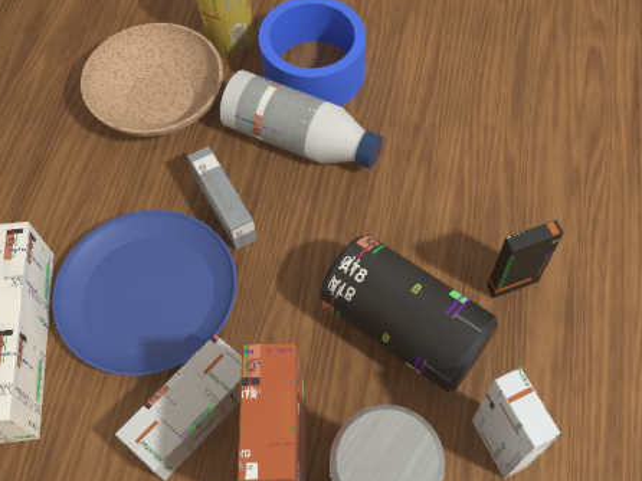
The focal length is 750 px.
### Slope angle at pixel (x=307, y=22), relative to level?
90°.

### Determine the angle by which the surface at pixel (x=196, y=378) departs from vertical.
90°.

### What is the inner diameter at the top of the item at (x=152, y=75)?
4.6 inches.

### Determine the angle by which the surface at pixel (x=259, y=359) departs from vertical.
90°.

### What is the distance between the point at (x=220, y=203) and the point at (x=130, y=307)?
4.3 inches.

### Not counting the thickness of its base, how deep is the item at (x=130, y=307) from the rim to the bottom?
0.4 inches.

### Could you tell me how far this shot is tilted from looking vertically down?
28°.

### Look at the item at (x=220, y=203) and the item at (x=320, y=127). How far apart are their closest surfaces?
1.3 inches.

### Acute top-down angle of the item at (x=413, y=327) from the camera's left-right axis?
37°.

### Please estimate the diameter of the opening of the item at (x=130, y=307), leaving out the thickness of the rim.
5.4 inches.

